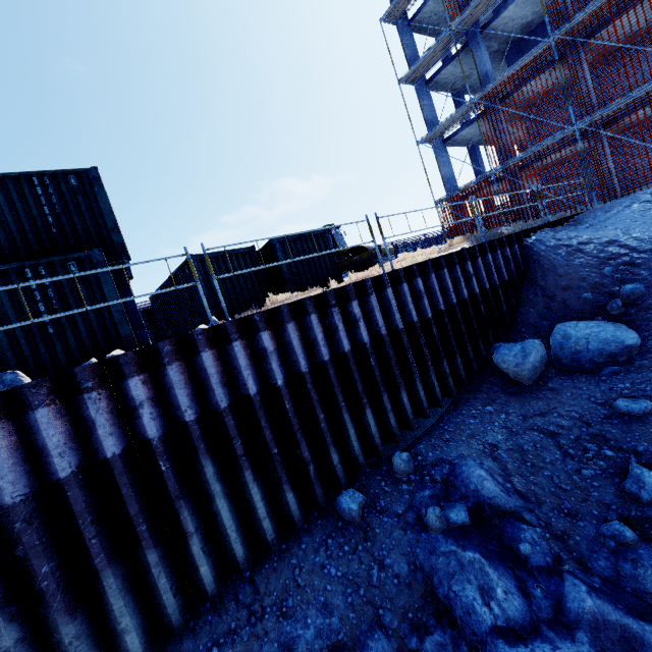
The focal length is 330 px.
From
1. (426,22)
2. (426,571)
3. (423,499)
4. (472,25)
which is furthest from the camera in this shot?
(426,22)

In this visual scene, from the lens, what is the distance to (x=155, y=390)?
15.4ft

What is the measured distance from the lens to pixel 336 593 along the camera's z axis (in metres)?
4.55

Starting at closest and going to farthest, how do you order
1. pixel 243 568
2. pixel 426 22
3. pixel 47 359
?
1. pixel 243 568
2. pixel 47 359
3. pixel 426 22

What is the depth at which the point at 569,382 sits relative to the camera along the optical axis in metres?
6.80

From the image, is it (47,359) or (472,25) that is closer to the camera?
(47,359)

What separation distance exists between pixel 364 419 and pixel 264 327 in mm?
2694

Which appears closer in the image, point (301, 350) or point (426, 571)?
point (426, 571)

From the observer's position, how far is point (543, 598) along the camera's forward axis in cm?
408

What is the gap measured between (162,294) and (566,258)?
1445 cm

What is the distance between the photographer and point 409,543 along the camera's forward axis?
487cm

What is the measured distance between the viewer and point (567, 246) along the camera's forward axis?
32.6 feet

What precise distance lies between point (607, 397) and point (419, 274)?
167 inches

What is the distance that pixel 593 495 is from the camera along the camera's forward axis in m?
4.88

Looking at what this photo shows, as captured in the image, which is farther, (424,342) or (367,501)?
(424,342)

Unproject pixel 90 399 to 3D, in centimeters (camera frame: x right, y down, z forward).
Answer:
(-303, 95, 419)

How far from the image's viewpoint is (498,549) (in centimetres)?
462

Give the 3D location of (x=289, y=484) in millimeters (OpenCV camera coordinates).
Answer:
(-603, 2640, 5434)

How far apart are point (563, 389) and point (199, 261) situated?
10.4 metres

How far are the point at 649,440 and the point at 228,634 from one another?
22.3 ft

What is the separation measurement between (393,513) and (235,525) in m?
2.50

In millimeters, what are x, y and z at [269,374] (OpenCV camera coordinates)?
(-957, 819, 5520)

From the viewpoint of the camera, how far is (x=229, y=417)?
16.6 feet
